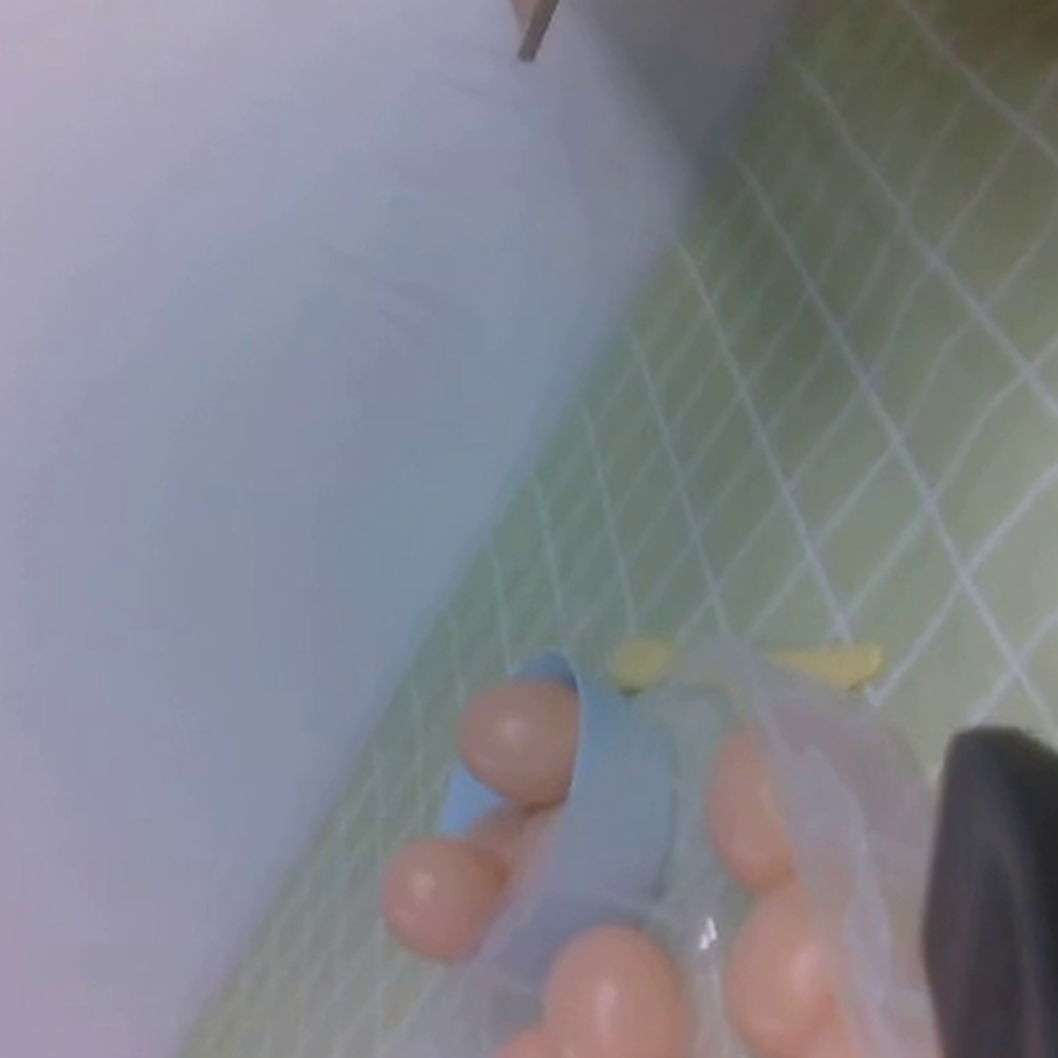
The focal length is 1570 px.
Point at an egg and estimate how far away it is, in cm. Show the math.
Location: (615, 1001)
Endpoints: (550, 1034), (684, 990)
Size in the image = sqrt((684 - 550)^2 + (1034 - 990)^2) = 141 px
Real size ≈ 4.2 cm
Distance = focal length * real size / size in the image = 1570 * 4.2 / 141 = 46.8 cm
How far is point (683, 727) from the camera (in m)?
0.523
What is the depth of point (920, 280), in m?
0.498
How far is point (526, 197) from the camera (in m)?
0.699
